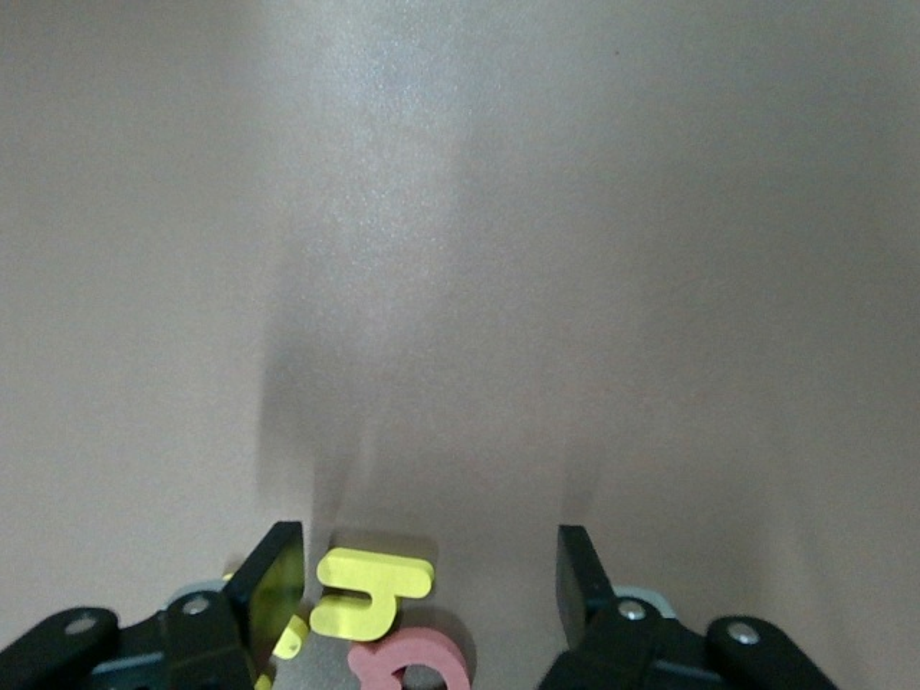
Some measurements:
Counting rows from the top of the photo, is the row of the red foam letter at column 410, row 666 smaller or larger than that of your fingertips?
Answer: larger
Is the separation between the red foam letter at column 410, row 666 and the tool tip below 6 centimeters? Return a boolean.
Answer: true
